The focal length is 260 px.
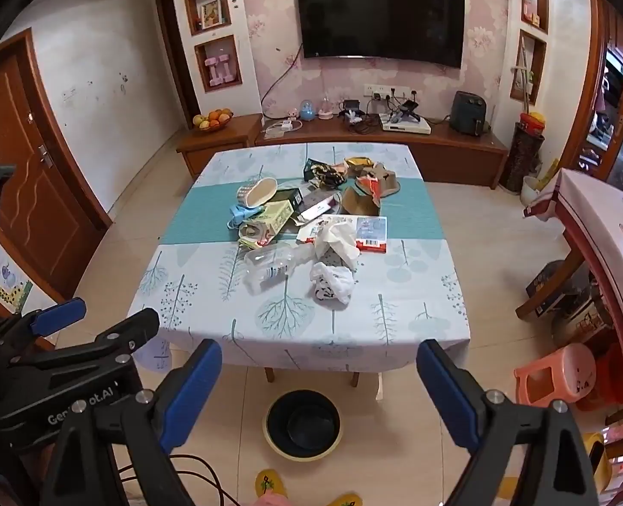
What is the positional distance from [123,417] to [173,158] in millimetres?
3041

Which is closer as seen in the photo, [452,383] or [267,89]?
[452,383]

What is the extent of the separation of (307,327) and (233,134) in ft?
4.552

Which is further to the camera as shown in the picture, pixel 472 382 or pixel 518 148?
pixel 518 148

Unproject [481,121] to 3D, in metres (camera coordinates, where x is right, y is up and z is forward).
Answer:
(1.188, 0.955, 1.402)

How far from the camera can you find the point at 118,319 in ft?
3.996

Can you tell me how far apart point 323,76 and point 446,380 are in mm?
1951

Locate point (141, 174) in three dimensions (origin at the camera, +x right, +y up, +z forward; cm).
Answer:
(-179.7, 85.7, 226.7)

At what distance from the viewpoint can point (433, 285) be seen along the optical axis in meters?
0.438

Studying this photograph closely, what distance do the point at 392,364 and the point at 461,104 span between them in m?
1.808

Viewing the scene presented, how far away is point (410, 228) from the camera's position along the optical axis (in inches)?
21.10

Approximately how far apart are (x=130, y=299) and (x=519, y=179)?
2.900 meters

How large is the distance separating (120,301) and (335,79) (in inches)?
80.64

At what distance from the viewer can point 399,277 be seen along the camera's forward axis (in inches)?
18.01

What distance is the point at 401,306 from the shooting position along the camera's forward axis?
0.419m

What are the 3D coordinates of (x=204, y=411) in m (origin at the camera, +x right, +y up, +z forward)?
(-0.458, -0.660, 0.889)

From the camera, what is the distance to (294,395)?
0.748 metres

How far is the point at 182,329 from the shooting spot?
0.426 metres

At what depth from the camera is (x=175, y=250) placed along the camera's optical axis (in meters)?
0.559

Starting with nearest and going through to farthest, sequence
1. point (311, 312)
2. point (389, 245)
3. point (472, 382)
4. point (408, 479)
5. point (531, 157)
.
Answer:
point (472, 382) < point (311, 312) < point (389, 245) < point (408, 479) < point (531, 157)

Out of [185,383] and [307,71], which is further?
[307,71]

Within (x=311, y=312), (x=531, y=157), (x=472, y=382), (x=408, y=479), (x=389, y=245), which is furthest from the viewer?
(x=531, y=157)

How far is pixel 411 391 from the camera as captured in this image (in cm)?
88.2
